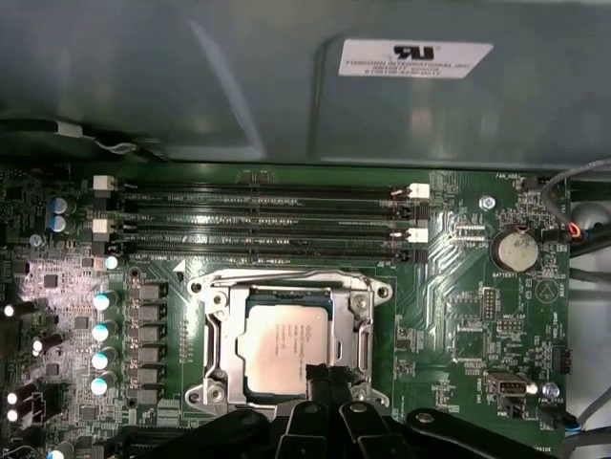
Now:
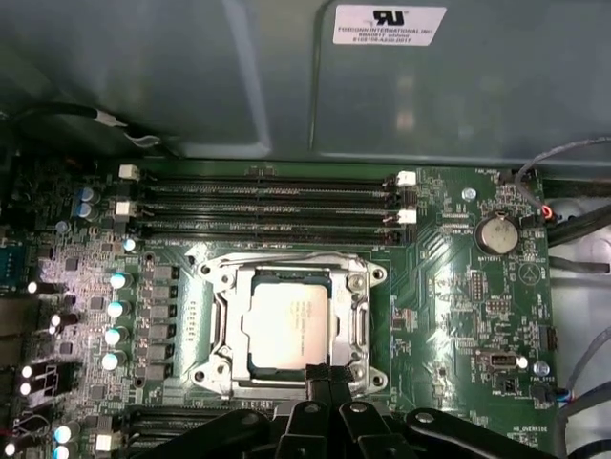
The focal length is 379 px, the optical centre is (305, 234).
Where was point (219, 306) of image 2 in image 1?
[211, 328]
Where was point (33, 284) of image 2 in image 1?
[10, 307]
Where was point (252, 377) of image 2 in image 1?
[248, 401]
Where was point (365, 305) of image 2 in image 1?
[368, 327]
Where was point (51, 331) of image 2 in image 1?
[34, 353]
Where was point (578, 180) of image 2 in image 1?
[609, 182]
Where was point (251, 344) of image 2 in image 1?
[247, 368]
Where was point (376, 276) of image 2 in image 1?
[381, 295]
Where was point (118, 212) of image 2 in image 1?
[96, 230]
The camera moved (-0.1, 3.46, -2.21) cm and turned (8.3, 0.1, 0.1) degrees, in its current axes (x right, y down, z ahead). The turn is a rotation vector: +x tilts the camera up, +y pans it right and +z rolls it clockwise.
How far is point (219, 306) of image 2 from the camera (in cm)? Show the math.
Match in image 1: (211, 328)
Lens distortion: small
With the camera's turn undone = (211, 328) rotated by (-8.3, -0.1, -0.1) degrees = (206, 389)
Shift in y = 389 - 306 = 83 px
Pixels from centre = 389 - 234 = 155 px
Depth = (focal length * move down - pixels from centre * move ahead) / shift = (379 * 3.46 - 155 * (-2.21)) / 83 = (1311.34 - (-342.55)) / 83 = 1653.89 / 83 = 19.9 cm
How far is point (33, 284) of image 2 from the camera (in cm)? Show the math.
Match in image 1: (10, 307)
Lens distortion: small
With the camera's turn undone = (10, 307) rotated by (-8.3, -0.1, -0.1) degrees = (-3, 367)
Shift in y = 367 - 284 = 83 px
Pixels from centre = 367 - 234 = 133 px
Depth = (focal length * move down - pixels from centre * move ahead) / shift = (379 * 3.46 - 133 * (-2.21)) / 83 = (1311.34 - (-293.93)) / 83 = 1605.27 / 83 = 19.3 cm
